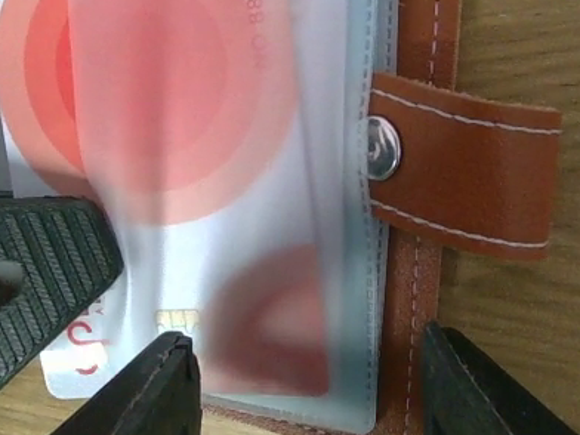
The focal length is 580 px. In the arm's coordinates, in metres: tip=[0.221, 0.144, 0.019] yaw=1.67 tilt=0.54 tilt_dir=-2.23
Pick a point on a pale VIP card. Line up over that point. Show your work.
Pale VIP card: at (138, 17)
Going straight down, the gripper lands at: (310, 362)
Error right in the image ≈ -0.027 m
Error up in the image ≈ 0.057 m
Image right, in the arm's axes = (cos(yaw), sin(yaw)) = (cos(1.67), sin(1.67)) = (-0.099, 0.995)
Image up, in the arm's axes = (-sin(yaw), cos(yaw)) = (-0.995, -0.099)
Move = error right * image right + error up * image up = -0.027 * (-0.099, 0.995) + 0.057 * (-0.995, -0.099) = (-0.054, -0.033) m
New position = tip + move = (0.221, 0.144) + (-0.054, -0.033) = (0.167, 0.111) m
Length of the move = sqrt((-0.054)^2 + (-0.033)^2) = 0.063 m
Lined up before moving (within 0.02 m)? 0.063 >= 0.02, so no
